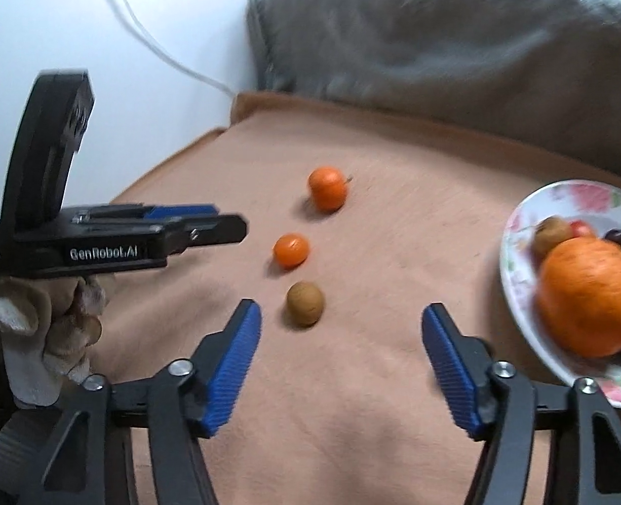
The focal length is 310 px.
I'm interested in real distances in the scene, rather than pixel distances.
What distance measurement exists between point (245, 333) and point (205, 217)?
9.6 cm

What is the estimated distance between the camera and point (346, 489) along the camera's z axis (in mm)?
123

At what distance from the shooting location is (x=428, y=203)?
0.242 metres

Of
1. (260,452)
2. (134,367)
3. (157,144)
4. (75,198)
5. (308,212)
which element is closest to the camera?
(260,452)

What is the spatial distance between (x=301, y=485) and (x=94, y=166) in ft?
1.326

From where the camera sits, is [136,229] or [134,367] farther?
[134,367]

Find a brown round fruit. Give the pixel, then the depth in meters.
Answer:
(305, 303), 0.190 meters

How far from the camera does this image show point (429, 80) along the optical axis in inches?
9.76

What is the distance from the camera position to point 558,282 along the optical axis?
0.115m

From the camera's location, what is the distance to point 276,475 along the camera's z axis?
0.442ft

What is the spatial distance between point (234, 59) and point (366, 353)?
0.436m

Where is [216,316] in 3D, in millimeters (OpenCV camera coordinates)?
(-68, 47, 217)

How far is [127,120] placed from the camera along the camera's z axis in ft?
1.083

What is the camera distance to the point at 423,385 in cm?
15.3

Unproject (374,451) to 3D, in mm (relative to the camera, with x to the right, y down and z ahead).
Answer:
(30, 103, 134)

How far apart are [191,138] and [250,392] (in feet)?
1.216

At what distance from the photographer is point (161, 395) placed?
0.217 feet
